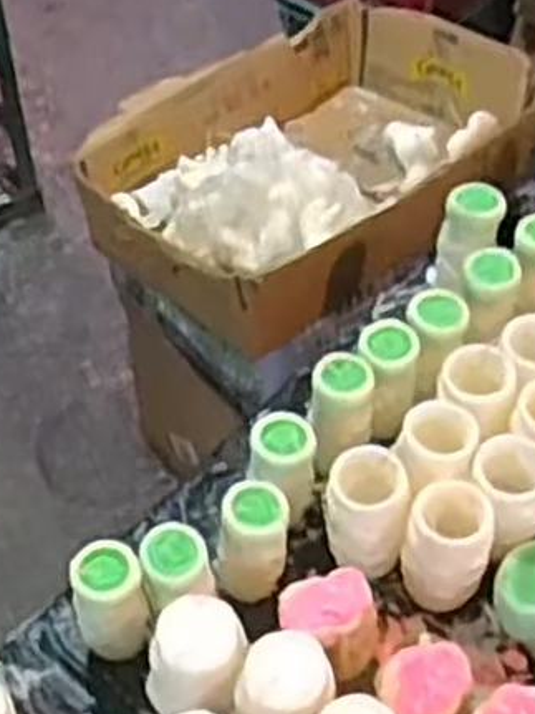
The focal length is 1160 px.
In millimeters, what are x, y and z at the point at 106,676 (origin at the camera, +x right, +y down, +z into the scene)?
(-124, 246, 871)

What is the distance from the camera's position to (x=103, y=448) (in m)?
1.857

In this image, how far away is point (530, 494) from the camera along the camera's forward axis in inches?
34.54

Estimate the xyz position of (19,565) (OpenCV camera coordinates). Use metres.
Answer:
(-0.370, 0.310, 1.693)

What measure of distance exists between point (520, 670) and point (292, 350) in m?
0.657

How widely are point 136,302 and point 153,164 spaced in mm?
308

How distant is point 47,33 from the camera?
259.4 centimetres

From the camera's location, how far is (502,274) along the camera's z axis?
3.293 feet

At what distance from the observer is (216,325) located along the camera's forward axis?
1.221m

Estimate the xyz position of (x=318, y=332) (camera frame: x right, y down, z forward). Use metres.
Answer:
(0.062, -0.028, 1.432)

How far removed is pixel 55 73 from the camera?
251.3cm

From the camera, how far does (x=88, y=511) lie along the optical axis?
1.767 meters

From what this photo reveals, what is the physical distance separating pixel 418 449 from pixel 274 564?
0.461 ft

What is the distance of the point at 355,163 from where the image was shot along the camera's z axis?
1.442 m

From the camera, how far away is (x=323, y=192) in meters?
1.280
